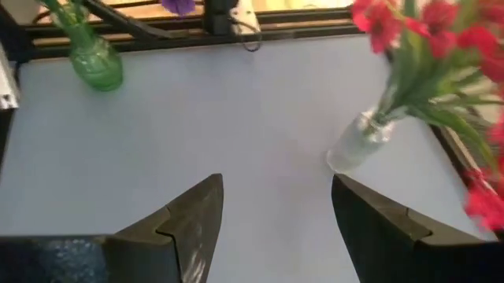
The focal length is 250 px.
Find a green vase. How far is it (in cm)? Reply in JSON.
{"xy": [95, 59], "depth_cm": 39.3}
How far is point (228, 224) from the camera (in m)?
0.371
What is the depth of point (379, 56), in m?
0.558
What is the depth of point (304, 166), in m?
0.425
